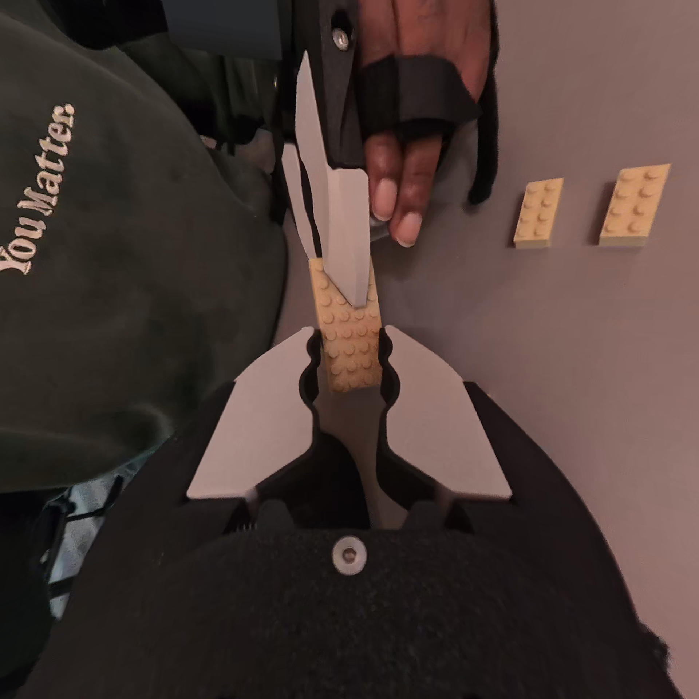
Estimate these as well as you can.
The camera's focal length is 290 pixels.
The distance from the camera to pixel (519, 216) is 16 cm.
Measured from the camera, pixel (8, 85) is 18 cm away.
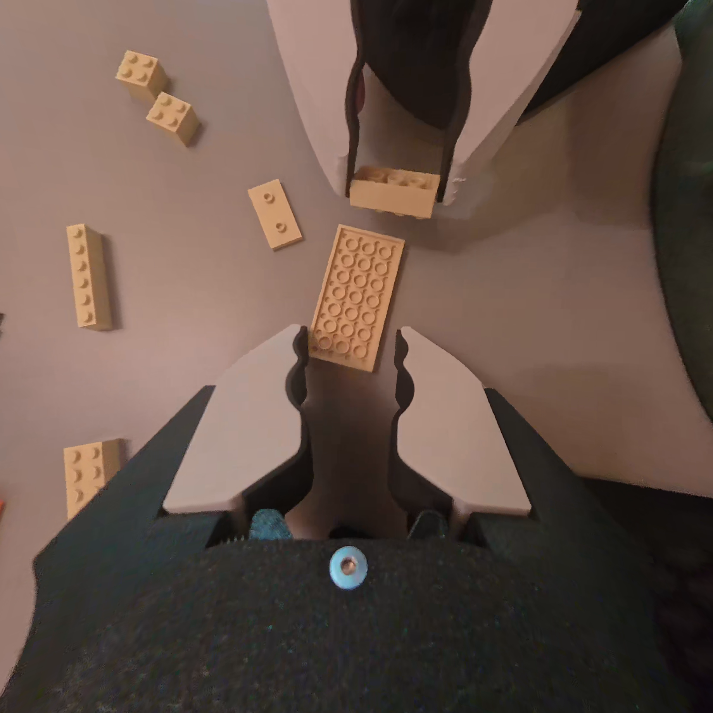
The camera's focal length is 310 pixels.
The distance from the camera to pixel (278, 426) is 8 cm.
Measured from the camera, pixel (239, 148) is 16 cm away.
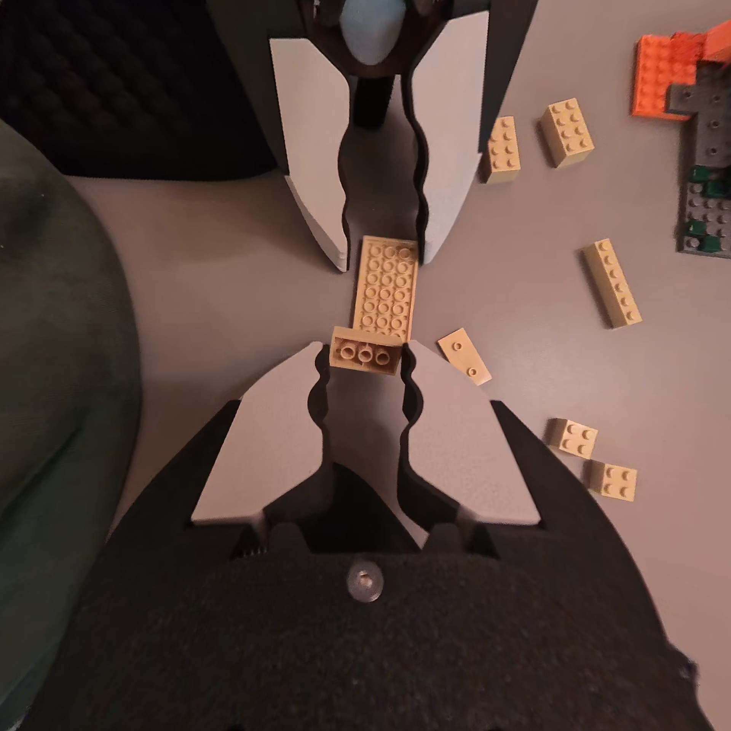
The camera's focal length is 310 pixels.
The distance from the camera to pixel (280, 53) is 10 cm.
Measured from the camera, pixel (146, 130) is 17 cm away.
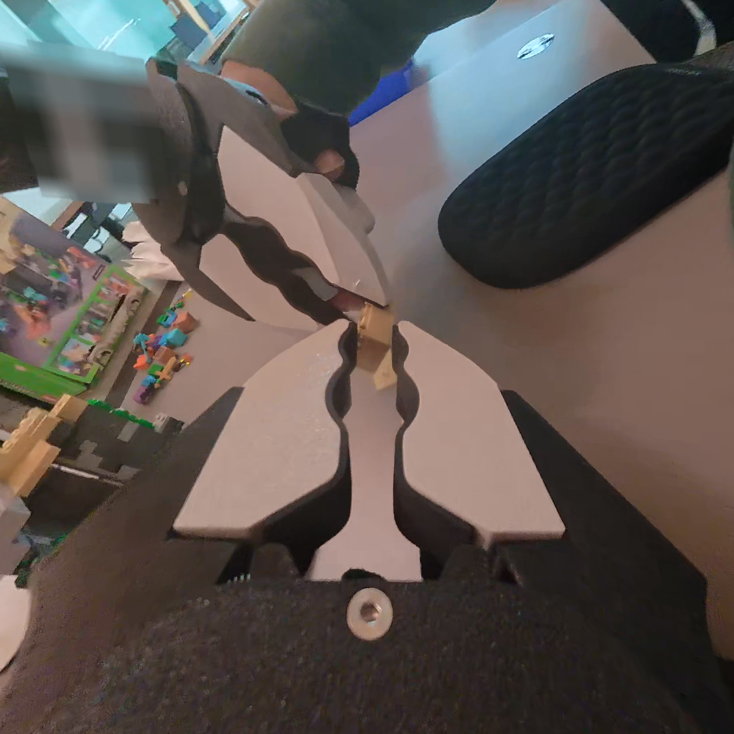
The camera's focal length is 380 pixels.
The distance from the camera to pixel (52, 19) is 437 cm.
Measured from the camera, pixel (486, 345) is 22 cm away.
